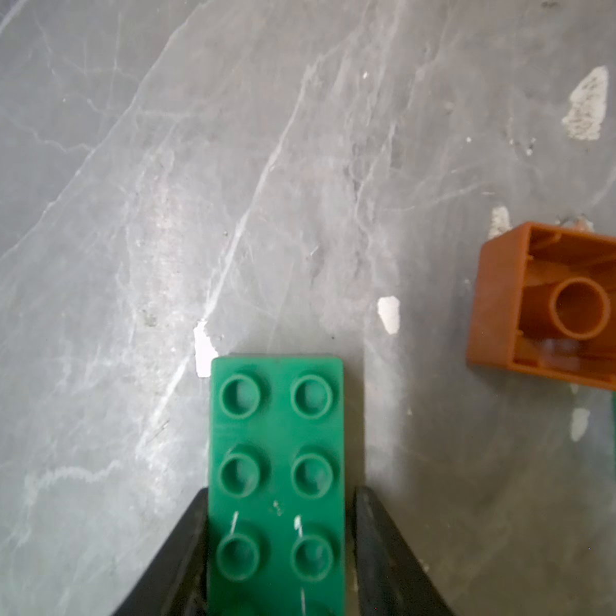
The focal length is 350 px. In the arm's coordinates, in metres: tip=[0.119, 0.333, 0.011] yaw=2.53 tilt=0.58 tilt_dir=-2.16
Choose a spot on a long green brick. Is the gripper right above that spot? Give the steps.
Long green brick: pixel (275, 480)
Where the gripper would land: (280, 507)
Gap right in the picture ≈ -0.001 m
Gap up in the picture ≈ 0.012 m
Picture right, in the arm's axes = (cos(yaw), sin(yaw)) = (cos(2.53), sin(2.53)) = (-0.819, 0.574)
Picture up, in the arm's axes = (-sin(yaw), cos(yaw)) = (-0.574, -0.819)
Move = gap right × picture right + gap up × picture up = -0.001 × (-0.819, 0.574) + 0.012 × (-0.574, -0.819) = (-0.006, -0.010) m
Goal = tip + move = (0.119, 0.333) + (-0.006, -0.010) = (0.113, 0.323) m
Length of the move = √((-0.006)² + (-0.010)²) = 0.012 m
Lined up (within 0.02 m)? 0.012 < 0.02, so yes
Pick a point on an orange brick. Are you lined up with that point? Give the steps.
Orange brick: pixel (570, 309)
Where the gripper would land: (280, 507)
Gap right in the picture ≈ 0.071 m
Gap up in the picture ≈ 0.050 m
Picture right, in the arm's axes = (cos(yaw), sin(yaw)) = (cos(2.53), sin(2.53)) = (-0.819, 0.574)
Picture up, in the arm's axes = (-sin(yaw), cos(yaw)) = (-0.574, -0.819)
Move = gap right × picture right + gap up × picture up = 0.071 × (-0.819, 0.574) + 0.050 × (-0.574, -0.819) = (-0.087, 0.000) m
Goal = tip + move = (0.119, 0.333) + (-0.087, 0.000) = (0.032, 0.333) m
Length of the move = √((-0.087)² + 0.000²) = 0.087 m
Lined up (within 0.02 m)? 0.087 ≥ 0.02, so no
